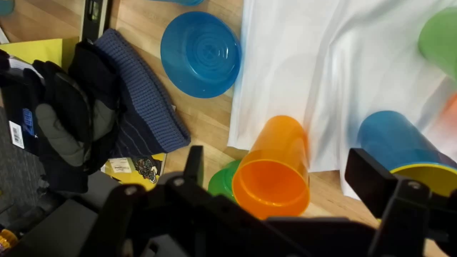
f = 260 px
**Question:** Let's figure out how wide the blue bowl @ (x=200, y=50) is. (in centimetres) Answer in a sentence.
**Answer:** To grasp the blue bowl @ (x=200, y=50), the gripper must open about 11.9 centimetres.

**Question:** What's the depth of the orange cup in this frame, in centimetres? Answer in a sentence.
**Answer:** In camera coordinates, the orange cup has a depth of 34.0 centimetres.

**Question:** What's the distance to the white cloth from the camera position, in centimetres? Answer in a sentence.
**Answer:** Relative to the camera, the white cloth sits at a depth of 35.1 centimetres.

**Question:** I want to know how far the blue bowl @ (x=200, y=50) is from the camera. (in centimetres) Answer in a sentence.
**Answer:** From the look of it, the blue bowl @ (x=200, y=50) is 40.0 centimetres from the camera.

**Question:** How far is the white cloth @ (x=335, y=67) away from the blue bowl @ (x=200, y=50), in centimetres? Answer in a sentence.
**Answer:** distance from the white cloth @ (x=335, y=67) to the blue bowl @ (x=200, y=50) is roughly 19.6 centimetres

